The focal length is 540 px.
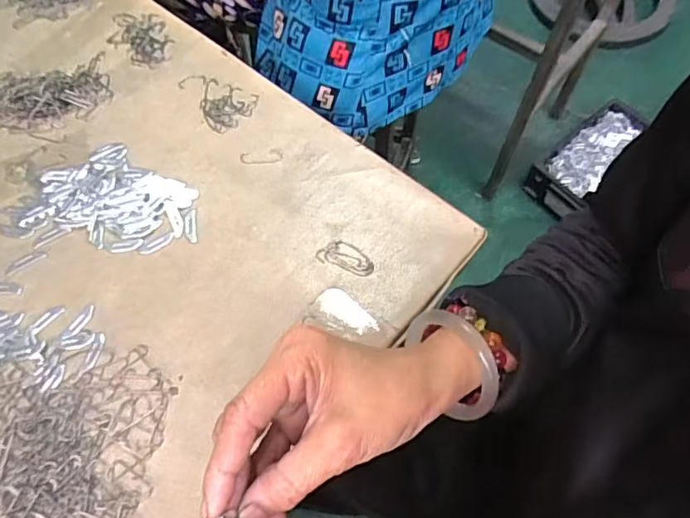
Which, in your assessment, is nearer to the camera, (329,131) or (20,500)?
(20,500)

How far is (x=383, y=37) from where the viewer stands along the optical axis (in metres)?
0.662

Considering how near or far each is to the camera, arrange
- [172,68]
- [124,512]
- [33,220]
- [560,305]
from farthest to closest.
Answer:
[172,68] > [33,220] > [124,512] > [560,305]

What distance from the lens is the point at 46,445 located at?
411 mm

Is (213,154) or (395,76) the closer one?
(213,154)

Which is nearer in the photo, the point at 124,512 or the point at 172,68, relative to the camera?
the point at 124,512

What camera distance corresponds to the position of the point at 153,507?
0.395 metres

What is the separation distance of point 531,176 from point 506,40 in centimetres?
34.1

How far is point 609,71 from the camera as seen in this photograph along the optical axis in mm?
1640

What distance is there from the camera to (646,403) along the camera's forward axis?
0.257m

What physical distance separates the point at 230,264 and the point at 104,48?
1.061 feet

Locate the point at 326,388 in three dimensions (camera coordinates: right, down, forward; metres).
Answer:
(-0.008, 0.058, 0.241)

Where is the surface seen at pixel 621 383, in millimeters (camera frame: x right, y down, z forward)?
(142, 64, 276)

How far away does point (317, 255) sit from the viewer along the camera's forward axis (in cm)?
49.2

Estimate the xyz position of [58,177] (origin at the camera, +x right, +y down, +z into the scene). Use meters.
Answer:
(-0.280, -0.080, 0.525)

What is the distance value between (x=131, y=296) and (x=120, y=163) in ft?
0.487

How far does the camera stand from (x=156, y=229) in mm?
502

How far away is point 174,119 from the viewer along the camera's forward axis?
568 mm

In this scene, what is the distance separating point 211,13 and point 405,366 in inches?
28.54

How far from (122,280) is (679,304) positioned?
1.390ft

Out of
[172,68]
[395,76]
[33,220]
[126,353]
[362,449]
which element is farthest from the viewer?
[395,76]

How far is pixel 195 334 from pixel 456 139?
122.3cm

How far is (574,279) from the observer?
0.327 metres
